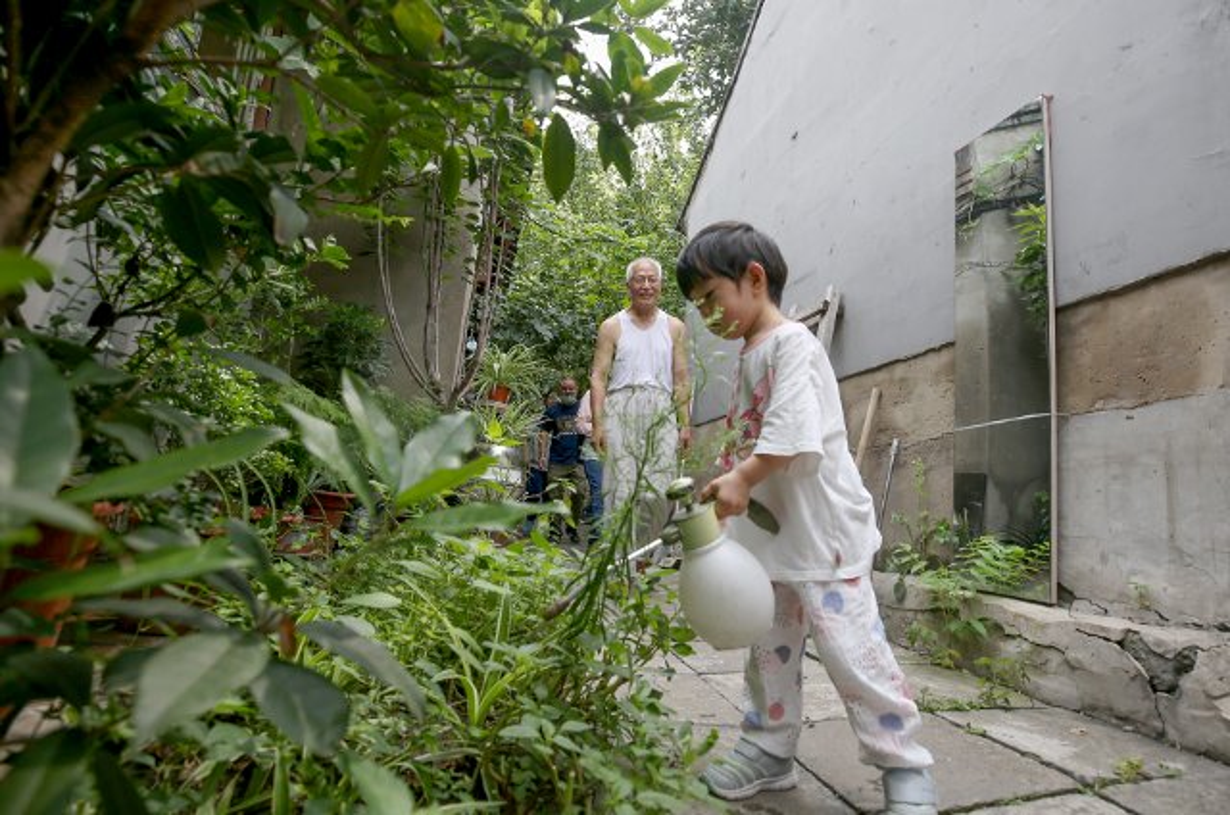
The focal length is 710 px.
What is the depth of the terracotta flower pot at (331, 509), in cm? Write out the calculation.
Edge pixels: (306, 499), (350, 510)
Actual size ≈ 18.5 cm
Size in the image = sqrt((350 - 306)^2 + (510 - 499)^2) = 45 px
Distance = focal length * actual size / size in the image = 710 * 18.5 / 45 = 291.9 cm
